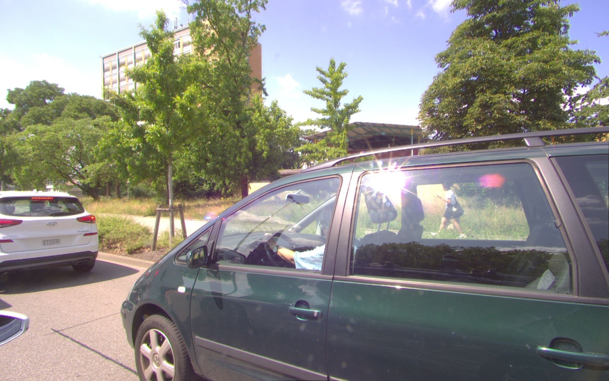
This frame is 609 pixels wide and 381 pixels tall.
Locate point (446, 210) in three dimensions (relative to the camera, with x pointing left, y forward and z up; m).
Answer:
(-0.64, 1.40, -0.06)

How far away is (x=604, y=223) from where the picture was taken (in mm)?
1087

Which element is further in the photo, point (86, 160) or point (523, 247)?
point (86, 160)

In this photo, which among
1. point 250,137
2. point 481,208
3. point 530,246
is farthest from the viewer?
point 250,137

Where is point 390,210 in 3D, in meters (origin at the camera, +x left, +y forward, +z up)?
(-0.46, 1.68, -0.07)

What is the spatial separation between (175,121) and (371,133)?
144ft

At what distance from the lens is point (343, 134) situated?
52.7 feet

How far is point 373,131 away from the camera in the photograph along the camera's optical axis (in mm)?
48691

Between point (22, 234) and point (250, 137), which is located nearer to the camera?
point (22, 234)

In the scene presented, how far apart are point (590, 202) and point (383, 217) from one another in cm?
83

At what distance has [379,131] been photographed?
156 feet

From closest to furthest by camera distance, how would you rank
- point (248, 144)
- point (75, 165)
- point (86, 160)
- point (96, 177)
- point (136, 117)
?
point (136, 117)
point (248, 144)
point (96, 177)
point (86, 160)
point (75, 165)

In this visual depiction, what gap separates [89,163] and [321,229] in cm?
3406

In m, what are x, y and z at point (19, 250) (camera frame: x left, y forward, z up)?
(4.67, 5.10, -0.85)

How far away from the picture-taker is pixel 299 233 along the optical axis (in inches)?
133

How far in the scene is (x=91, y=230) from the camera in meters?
6.06

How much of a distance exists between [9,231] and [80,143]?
31.2 meters

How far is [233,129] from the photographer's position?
9054mm

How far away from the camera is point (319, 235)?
337 centimetres

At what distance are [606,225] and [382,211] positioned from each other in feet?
2.92

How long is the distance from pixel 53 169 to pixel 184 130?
3040 cm

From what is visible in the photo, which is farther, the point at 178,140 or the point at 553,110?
the point at 553,110

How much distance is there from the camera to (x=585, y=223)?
3.72ft
